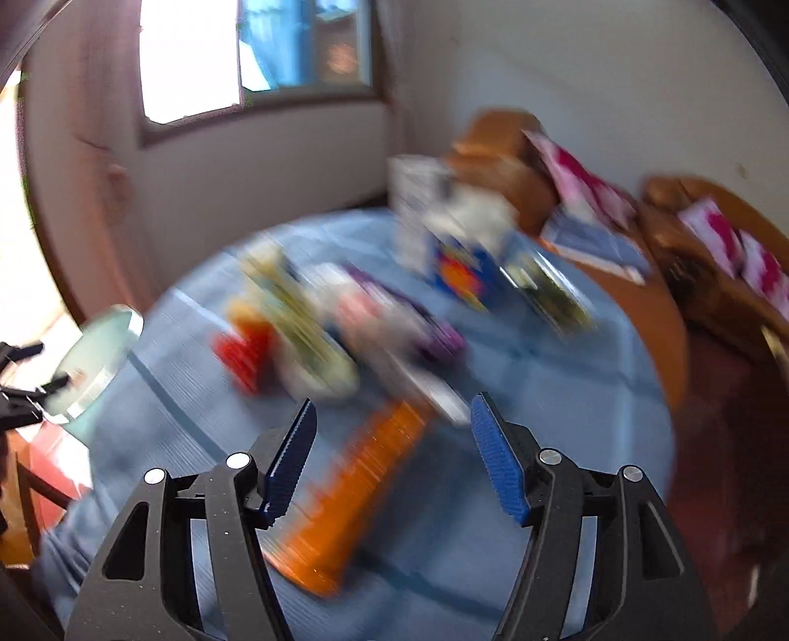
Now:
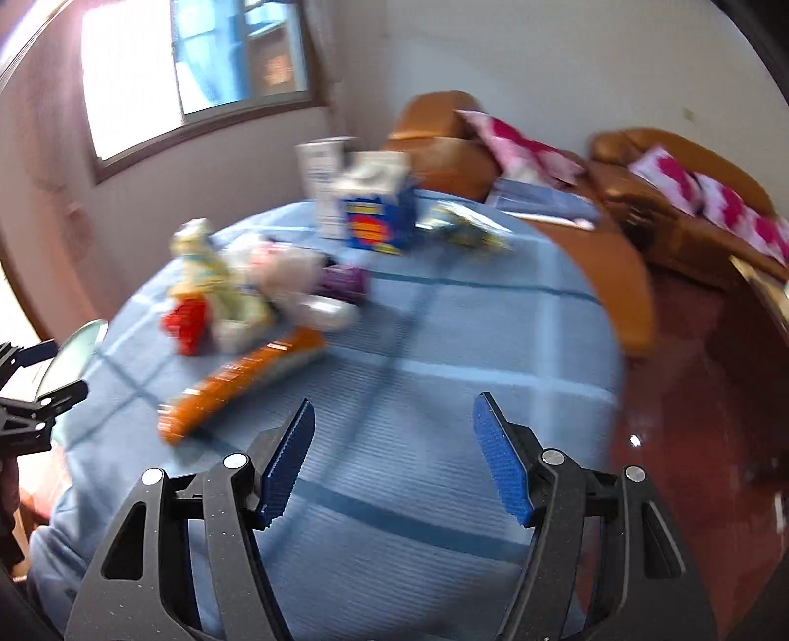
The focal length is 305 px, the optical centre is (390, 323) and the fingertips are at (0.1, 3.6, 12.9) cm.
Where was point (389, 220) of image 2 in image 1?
[483, 273]
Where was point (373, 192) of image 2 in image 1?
[472, 239]
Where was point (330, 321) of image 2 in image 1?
[428, 398]
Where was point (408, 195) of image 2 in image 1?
[506, 249]
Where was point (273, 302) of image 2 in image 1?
[360, 357]
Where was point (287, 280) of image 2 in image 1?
[382, 338]
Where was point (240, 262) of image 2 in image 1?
[323, 300]
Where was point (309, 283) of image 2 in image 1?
[405, 344]
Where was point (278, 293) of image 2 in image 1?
[369, 350]
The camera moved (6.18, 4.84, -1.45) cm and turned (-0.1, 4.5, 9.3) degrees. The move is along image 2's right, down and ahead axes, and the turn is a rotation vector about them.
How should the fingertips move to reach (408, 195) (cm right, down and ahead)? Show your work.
Same point in image 1: (506, 249)
Lens distortion: too large to triangulate
Estimated depth ≈ 31.8 cm
Right of the camera ≈ 2.0 cm
Down from the camera ≈ -14.3 cm
From the fingertips = (right, down, depth) − fingertips = (2.0, -14.3, 31.8) − (0.1, 3.6, 12.9) = (1.9, -17.9, 18.9) cm
If I closed now, would that point be between the fingertips? no
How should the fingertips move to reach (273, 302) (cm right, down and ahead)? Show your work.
Same point in image 1: (360, 357)
Lens distortion: too large to triangulate
Estimated depth ≈ 23.7 cm
Right of the camera ≈ -9.6 cm
Down from the camera ≈ -1.7 cm
From the fingertips = (right, down, depth) − fingertips = (-9.6, -1.7, 23.7) − (0.1, 3.6, 12.9) = (-9.7, -5.3, 10.8) cm
If I closed now, would that point be between the fingertips? no
